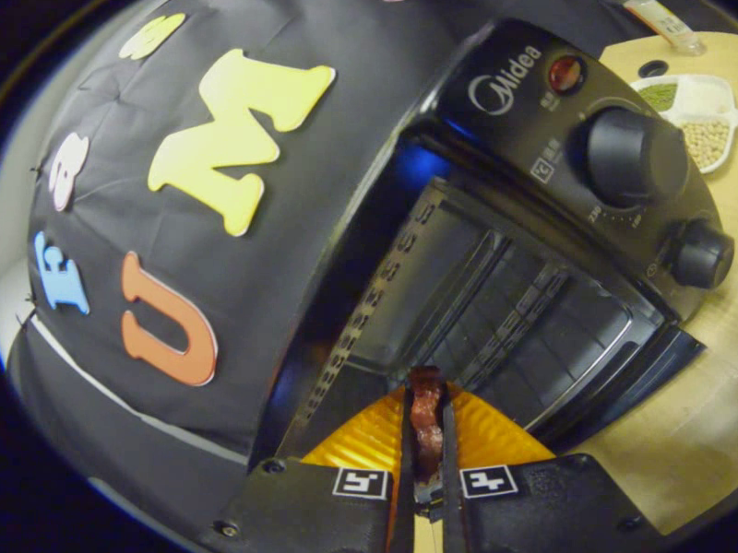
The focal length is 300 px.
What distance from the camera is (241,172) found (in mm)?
463

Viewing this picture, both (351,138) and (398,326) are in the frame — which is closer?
(398,326)

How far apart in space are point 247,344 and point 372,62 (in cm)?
63.7

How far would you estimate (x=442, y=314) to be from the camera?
32.0 cm

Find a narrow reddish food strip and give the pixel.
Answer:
(425, 405)

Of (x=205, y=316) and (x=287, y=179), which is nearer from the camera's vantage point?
(x=287, y=179)

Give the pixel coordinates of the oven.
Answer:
(559, 238)

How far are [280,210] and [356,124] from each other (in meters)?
0.20

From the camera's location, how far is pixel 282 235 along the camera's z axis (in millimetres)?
487

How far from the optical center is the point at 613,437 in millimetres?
110

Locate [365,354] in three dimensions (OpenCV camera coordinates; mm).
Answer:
(-7, 111, 361)

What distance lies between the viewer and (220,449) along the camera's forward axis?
1.940 ft

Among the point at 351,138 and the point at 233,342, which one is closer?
the point at 351,138

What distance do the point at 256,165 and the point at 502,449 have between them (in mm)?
535

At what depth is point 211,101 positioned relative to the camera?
418 millimetres

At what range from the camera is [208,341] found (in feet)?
1.79

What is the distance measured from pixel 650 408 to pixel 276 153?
0.59 m

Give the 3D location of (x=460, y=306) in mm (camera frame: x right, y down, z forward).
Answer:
(96, 37, 302)

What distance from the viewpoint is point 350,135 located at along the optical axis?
43.2 centimetres
